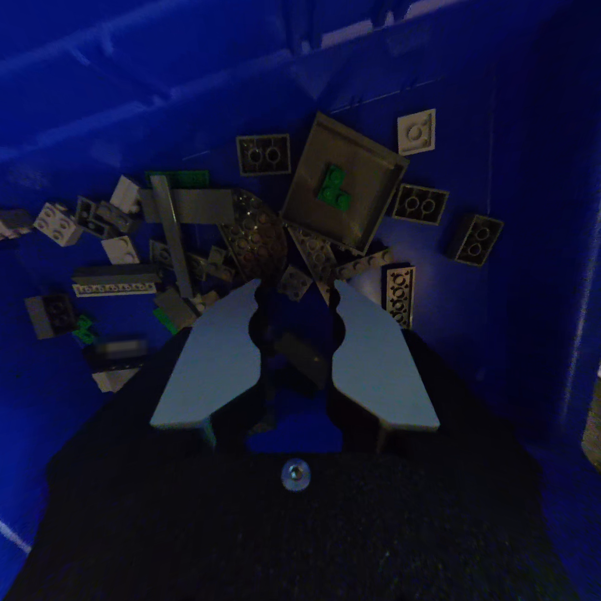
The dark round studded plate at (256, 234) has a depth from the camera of 13.4 centimeters.
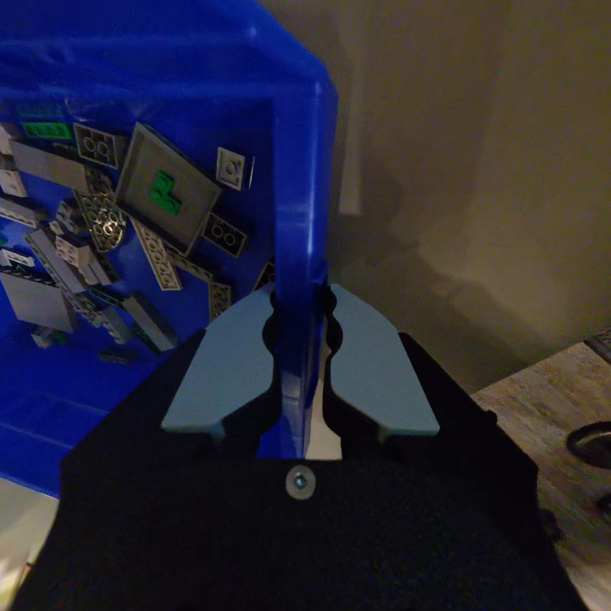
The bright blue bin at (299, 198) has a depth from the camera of 9.0 centimeters.
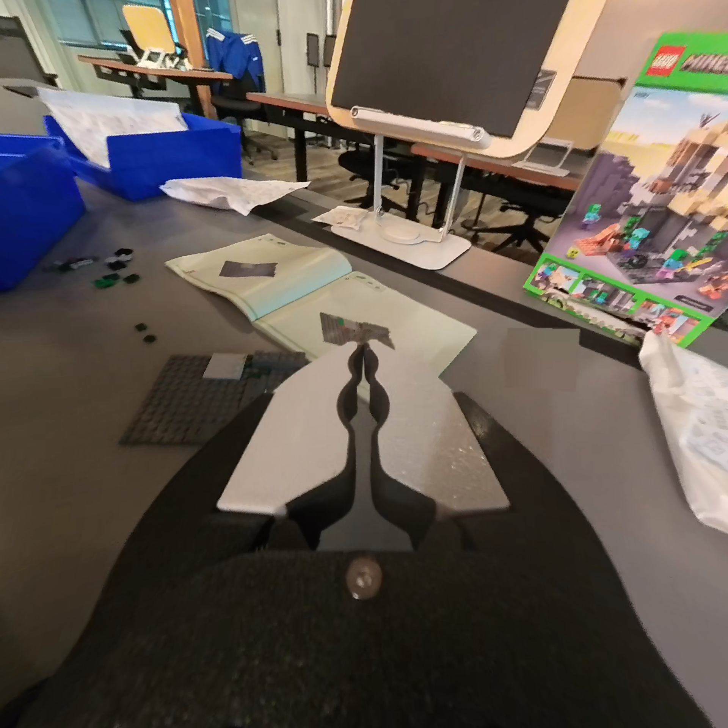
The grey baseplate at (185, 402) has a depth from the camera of 25.5 centimeters.
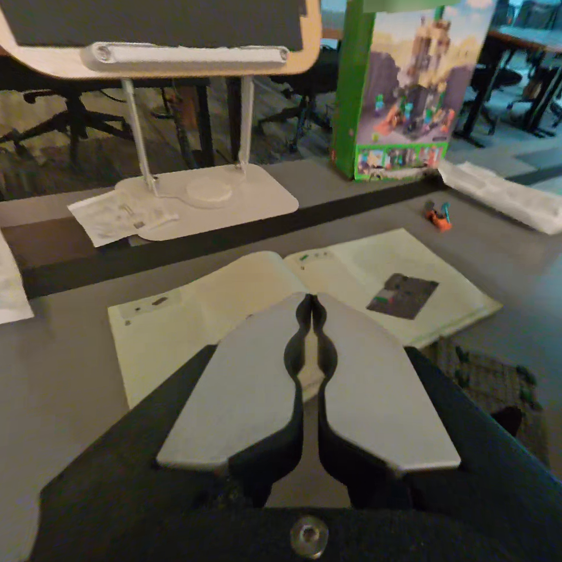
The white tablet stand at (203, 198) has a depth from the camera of 47.6 centimeters.
